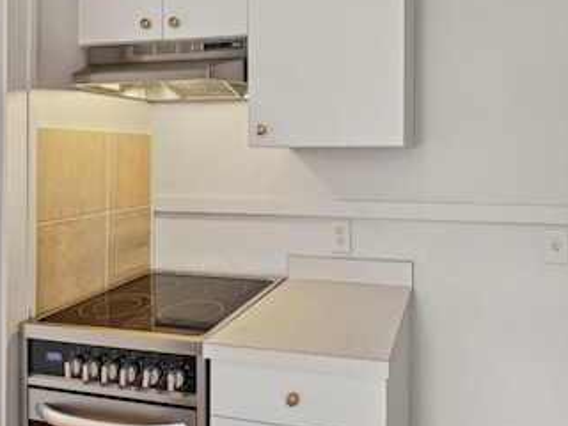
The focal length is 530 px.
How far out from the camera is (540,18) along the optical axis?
1600mm

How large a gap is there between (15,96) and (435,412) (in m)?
1.68

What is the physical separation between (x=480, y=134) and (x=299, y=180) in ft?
2.21

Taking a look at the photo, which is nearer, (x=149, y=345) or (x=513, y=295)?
(x=149, y=345)

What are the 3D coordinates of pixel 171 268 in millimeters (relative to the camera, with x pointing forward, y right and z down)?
(2208, -437, 213)

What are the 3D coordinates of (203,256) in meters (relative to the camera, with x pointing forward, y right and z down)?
(2.15, -0.31, 0.16)

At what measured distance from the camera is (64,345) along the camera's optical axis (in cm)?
159

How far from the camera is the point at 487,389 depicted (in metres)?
1.81

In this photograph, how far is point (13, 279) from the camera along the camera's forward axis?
1603 millimetres

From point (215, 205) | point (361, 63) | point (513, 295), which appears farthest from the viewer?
point (215, 205)

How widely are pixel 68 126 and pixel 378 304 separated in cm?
114

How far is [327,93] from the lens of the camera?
1512mm

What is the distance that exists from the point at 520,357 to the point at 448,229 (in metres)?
0.49

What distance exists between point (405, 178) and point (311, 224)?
0.39 meters

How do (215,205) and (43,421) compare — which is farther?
(215,205)

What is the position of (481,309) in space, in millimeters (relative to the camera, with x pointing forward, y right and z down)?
(1783, 683, 329)

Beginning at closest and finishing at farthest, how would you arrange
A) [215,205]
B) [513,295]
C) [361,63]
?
[361,63]
[513,295]
[215,205]

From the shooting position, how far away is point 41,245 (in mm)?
1694

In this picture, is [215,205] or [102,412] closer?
[102,412]

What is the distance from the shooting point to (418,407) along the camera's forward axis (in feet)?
6.23

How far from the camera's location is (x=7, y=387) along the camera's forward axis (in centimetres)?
161

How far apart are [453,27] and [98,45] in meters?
1.19

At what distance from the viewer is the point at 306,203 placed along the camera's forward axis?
6.37ft
